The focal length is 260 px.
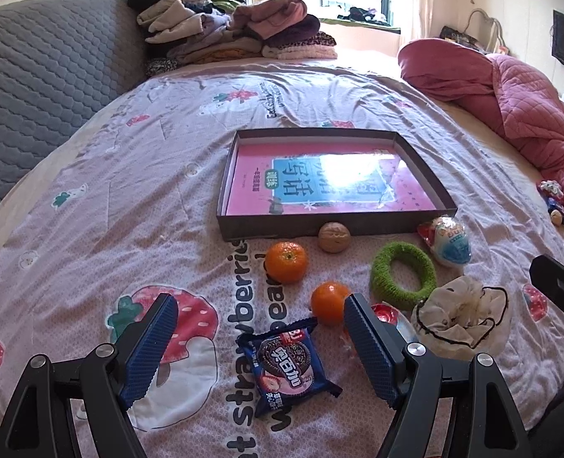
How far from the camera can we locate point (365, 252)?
269 mm

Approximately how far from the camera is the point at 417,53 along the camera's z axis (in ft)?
2.279

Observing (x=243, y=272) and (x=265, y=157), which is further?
(x=265, y=157)

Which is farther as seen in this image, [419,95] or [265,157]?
[419,95]

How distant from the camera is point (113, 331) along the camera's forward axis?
19.7 cm

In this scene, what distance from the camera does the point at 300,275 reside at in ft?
0.788

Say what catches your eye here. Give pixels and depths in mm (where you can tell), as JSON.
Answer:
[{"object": "shallow dark tray", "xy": [281, 226], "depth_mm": 278}, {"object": "wrapped egg-shaped toy", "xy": [449, 244], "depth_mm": 230}, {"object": "bedsheet", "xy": [99, 234], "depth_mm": 284}, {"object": "green fuzzy ring", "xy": [403, 276]}, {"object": "cookie packet", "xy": [289, 363], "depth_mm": 176}]

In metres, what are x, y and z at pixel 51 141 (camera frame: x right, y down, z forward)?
(-0.653, -0.254, 0.486)

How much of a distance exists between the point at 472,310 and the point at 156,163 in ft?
1.588

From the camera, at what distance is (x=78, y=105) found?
1.934 ft

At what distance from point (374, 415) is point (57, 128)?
92.9 cm

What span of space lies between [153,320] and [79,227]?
0.314 meters

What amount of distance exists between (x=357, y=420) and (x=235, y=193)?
0.297 meters

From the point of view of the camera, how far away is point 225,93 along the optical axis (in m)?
0.624

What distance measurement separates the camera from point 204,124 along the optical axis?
499mm

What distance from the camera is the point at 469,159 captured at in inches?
17.01

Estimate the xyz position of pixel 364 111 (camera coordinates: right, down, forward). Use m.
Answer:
(0.202, -0.281, 0.557)

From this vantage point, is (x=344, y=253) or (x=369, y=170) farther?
(x=369, y=170)
